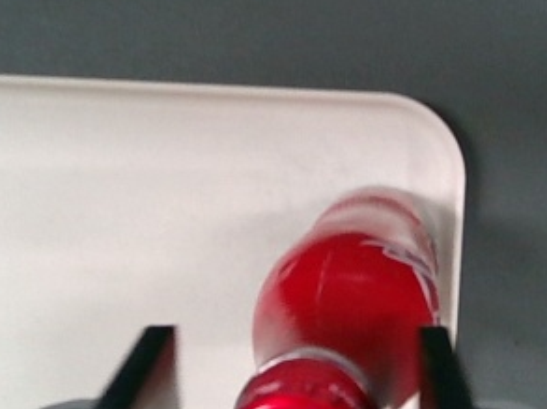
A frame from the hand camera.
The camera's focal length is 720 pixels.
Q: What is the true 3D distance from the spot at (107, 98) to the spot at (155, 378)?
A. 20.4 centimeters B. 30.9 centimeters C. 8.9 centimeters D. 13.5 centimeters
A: A
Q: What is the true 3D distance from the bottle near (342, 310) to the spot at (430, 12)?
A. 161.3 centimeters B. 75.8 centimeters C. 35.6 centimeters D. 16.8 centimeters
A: D
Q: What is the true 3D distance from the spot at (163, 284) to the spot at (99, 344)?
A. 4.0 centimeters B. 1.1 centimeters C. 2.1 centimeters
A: A
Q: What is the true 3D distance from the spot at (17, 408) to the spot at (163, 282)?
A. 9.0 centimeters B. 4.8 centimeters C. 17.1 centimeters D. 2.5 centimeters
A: A
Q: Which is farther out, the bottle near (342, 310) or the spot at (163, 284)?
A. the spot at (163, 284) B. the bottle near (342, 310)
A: A
